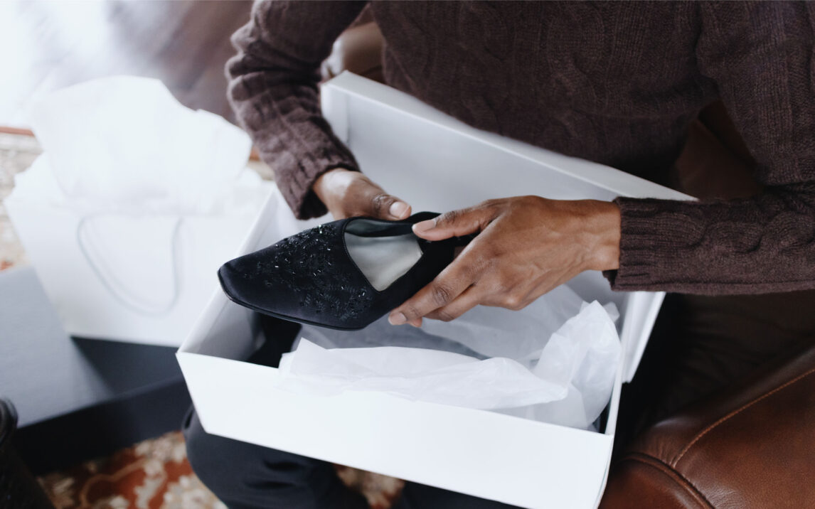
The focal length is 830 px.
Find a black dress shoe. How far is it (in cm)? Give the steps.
Pixel: (340, 270)
Edges: (225, 290), (472, 236)
Apparent span = √((472 − 225)² + (290 − 236)²) = 253 px
Real span ≈ 18.5 cm
Distance from the camera = focal length × real span / apparent span = 830 × 18.5 / 253 = 60.7 cm
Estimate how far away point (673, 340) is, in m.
0.810
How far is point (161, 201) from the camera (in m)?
0.770
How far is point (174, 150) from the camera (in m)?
0.793
